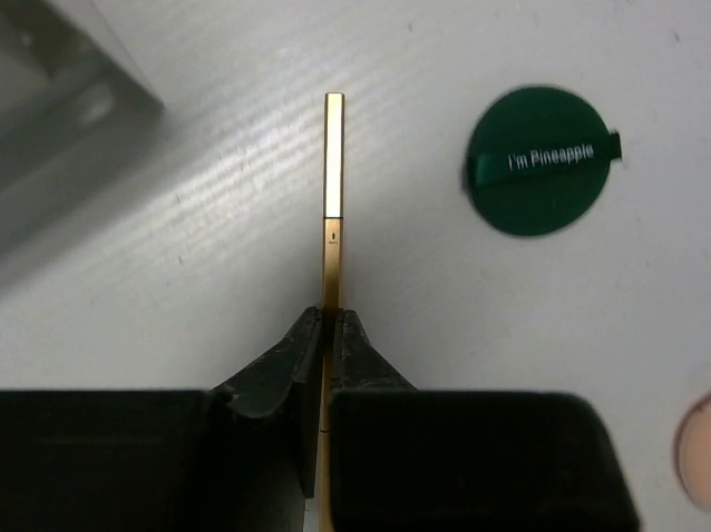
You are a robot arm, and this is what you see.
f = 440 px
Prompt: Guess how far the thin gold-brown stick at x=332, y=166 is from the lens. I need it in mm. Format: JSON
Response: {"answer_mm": 145}

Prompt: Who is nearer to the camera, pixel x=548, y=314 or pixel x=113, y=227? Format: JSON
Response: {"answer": "pixel x=113, y=227"}

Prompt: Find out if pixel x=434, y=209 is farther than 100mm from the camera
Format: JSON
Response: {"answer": true}

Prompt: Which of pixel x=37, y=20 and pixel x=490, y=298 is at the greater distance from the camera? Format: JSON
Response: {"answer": "pixel x=490, y=298"}

